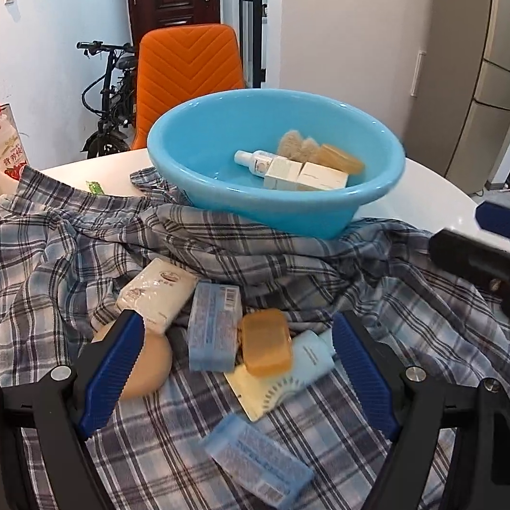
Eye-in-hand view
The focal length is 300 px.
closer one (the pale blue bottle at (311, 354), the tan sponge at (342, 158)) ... pale blue bottle
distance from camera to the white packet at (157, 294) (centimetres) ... 26.2
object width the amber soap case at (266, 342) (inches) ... 1.7
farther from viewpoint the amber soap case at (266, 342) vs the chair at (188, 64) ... chair
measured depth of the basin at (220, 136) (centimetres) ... 43.7
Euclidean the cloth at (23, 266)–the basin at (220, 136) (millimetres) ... 338
